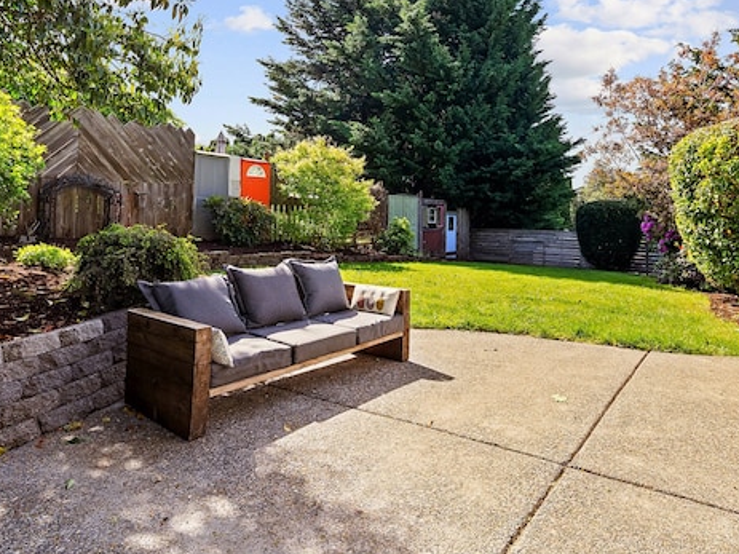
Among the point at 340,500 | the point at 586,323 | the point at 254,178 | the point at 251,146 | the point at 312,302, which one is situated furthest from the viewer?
the point at 251,146

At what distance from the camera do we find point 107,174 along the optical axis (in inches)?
341

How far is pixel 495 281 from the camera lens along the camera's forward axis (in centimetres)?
949

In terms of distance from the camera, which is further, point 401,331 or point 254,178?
point 254,178

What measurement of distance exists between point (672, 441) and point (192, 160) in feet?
30.7

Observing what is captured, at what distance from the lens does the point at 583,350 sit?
486 cm

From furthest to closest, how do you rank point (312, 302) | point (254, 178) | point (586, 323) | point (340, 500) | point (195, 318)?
point (254, 178), point (586, 323), point (312, 302), point (195, 318), point (340, 500)

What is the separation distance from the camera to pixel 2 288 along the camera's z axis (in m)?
4.19

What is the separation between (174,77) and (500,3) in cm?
1673

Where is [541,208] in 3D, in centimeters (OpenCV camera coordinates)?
(612, -243, 1800)

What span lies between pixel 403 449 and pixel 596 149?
47.1 ft

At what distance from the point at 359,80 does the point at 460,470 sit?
18576mm

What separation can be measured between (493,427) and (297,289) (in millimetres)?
2068

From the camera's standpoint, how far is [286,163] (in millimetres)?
11929

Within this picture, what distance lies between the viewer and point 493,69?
17125mm

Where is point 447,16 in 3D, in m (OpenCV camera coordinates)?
(2.78, -9.20, 17.96)

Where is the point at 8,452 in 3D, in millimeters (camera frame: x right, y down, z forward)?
(-1825, 888, 2829)

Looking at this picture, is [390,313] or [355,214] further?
[355,214]

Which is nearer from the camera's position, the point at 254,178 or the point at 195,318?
the point at 195,318

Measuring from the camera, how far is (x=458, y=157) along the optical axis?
56.4 ft

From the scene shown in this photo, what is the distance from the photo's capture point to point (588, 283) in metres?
9.91

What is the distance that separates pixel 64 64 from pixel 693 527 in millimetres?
4746

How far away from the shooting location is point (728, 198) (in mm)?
6118
